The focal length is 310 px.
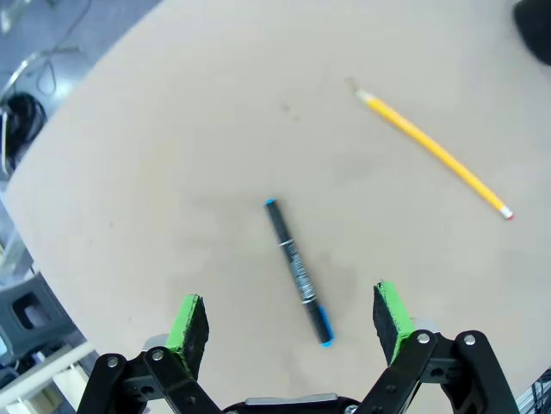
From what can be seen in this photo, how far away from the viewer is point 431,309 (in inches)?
9.54

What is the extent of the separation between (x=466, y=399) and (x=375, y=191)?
0.601 feet

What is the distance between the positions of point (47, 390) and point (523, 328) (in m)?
2.178

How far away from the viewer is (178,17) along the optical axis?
0.244m

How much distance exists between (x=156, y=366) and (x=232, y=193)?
176mm

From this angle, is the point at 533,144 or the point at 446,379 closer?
the point at 446,379

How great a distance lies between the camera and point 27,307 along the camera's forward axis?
132.4cm

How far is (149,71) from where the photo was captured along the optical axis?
251 millimetres

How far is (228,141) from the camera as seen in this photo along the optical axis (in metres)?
0.249

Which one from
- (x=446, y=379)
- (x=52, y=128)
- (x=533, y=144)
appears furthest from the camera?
(x=52, y=128)

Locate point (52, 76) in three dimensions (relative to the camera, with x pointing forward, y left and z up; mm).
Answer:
(1203, 1141, 690)

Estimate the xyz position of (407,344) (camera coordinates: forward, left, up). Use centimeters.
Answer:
(9.1, -4.4, -4.4)

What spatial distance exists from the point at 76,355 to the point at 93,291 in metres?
0.885

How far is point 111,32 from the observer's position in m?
1.154

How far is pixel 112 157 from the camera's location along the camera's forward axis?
261 mm

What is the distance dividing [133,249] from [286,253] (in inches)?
5.52

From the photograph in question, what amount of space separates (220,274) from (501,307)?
268 millimetres

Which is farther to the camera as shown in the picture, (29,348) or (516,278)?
(29,348)

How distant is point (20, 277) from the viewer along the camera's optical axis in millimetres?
1343

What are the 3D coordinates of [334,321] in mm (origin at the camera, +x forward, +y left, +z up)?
(252, -51, -94)

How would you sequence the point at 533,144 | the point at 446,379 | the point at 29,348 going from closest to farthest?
the point at 446,379, the point at 533,144, the point at 29,348

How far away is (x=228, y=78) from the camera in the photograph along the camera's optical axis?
0.245 metres
